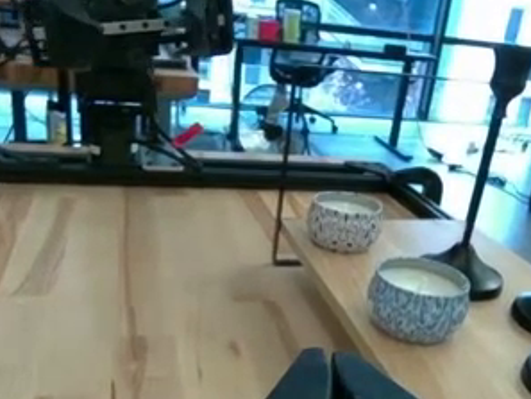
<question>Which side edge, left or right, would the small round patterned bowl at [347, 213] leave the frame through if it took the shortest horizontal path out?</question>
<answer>right</answer>
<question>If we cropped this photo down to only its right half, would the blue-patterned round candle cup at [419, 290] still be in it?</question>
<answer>yes</answer>
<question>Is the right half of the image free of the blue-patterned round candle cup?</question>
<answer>no</answer>
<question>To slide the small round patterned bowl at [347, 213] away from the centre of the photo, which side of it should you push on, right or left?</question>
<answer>left</answer>
